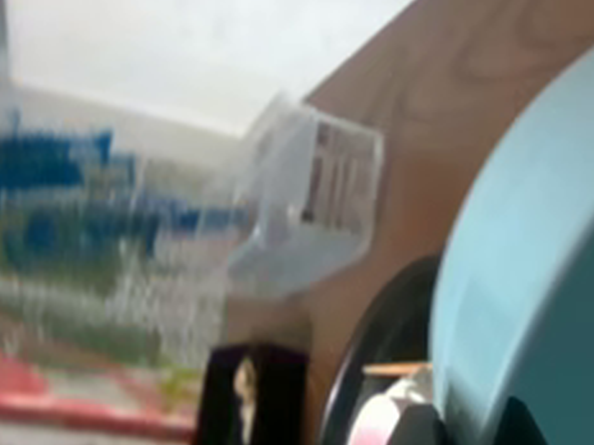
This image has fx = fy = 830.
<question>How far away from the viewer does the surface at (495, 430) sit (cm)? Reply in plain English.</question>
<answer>Roughly 8.1 cm.</answer>
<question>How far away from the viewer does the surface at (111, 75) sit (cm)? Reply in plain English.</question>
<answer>Roughly 111.1 cm.</answer>
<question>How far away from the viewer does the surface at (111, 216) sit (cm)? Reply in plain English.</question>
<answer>Roughly 120.6 cm.</answer>
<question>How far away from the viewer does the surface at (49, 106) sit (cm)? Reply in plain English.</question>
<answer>Roughly 119.5 cm.</answer>
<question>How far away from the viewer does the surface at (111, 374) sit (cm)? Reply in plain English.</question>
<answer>Roughly 119.5 cm.</answer>
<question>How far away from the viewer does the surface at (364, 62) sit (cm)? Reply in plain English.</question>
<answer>Roughly 83.0 cm.</answer>
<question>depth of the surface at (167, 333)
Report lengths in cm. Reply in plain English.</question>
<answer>About 121.5 cm.</answer>
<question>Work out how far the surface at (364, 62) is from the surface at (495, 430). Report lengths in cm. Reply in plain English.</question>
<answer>Roughly 77.2 cm.</answer>
